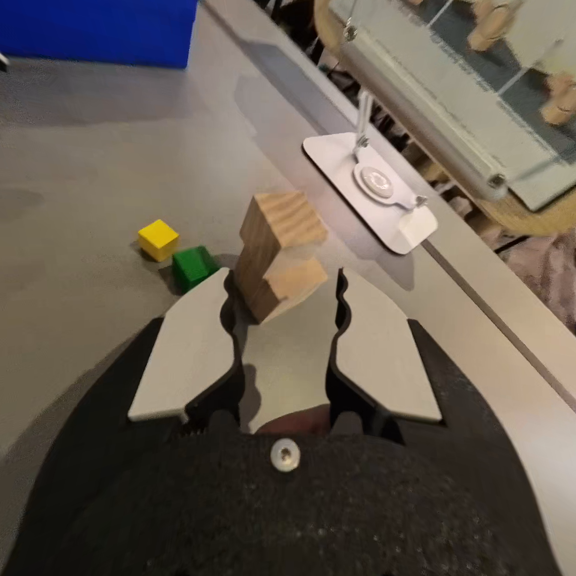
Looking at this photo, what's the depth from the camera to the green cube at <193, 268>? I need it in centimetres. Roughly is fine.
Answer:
18
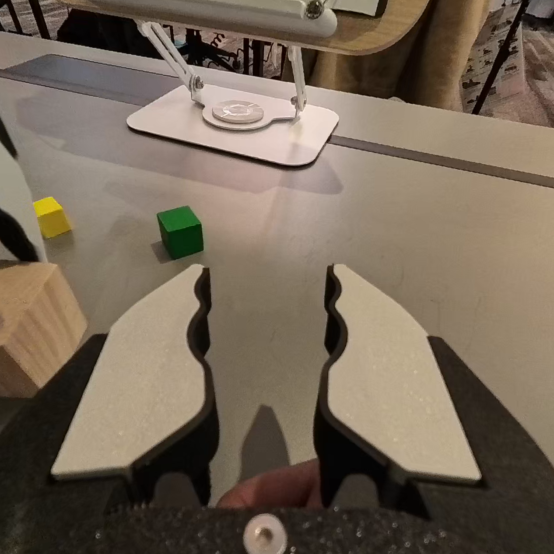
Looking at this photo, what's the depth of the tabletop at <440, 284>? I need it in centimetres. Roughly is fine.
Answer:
26
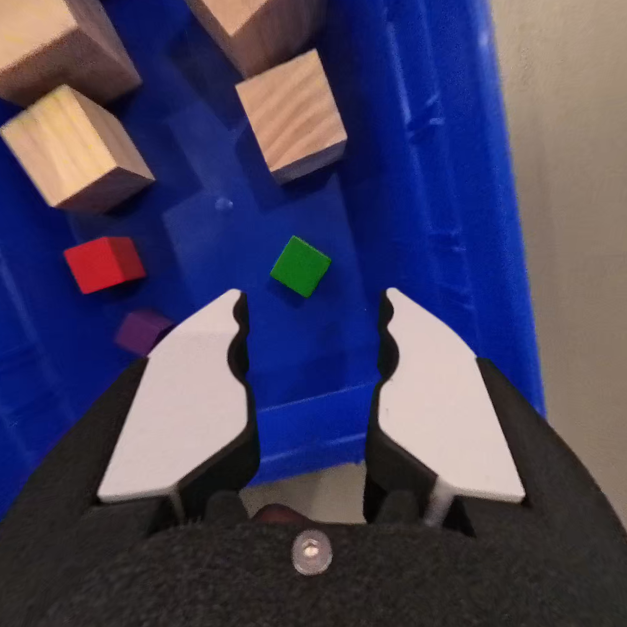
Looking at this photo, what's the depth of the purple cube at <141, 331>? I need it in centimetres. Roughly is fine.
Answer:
19
